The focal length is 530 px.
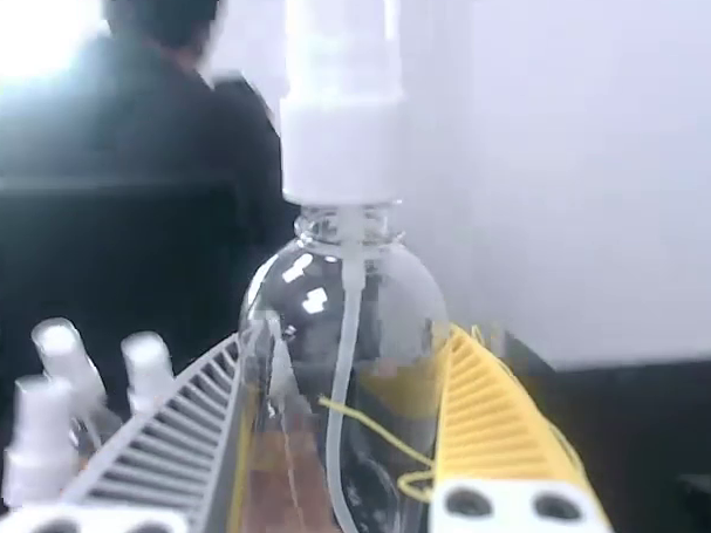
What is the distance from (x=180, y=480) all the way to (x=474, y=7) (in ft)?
4.173

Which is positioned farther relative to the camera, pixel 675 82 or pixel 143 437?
pixel 675 82

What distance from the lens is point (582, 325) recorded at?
3.441 feet

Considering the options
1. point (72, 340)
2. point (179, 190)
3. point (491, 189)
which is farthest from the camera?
point (491, 189)

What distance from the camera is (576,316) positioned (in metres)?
1.062

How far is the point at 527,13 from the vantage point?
41.33 inches

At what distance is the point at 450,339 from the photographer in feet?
0.351

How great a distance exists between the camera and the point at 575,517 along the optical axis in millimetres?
74

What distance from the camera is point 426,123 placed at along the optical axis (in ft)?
4.548

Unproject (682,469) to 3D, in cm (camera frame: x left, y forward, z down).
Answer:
(-25.4, 42.4, 15.8)

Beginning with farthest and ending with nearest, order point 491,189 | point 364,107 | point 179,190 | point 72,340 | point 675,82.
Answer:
1. point 491,189
2. point 675,82
3. point 179,190
4. point 72,340
5. point 364,107

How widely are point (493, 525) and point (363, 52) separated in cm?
7.0

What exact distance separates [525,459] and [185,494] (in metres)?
0.051

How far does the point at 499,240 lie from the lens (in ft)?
3.989

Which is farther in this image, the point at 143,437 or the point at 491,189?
the point at 491,189

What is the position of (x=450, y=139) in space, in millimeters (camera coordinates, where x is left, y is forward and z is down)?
(-233, 1308, -310)

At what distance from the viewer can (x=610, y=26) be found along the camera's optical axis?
2.974 feet

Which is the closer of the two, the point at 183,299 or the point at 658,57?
the point at 183,299

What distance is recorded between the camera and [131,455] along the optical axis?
0.082m

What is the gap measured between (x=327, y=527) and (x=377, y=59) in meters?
0.086

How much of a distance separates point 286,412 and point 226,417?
11 mm

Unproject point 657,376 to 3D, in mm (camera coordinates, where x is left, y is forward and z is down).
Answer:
(-327, 588, 119)
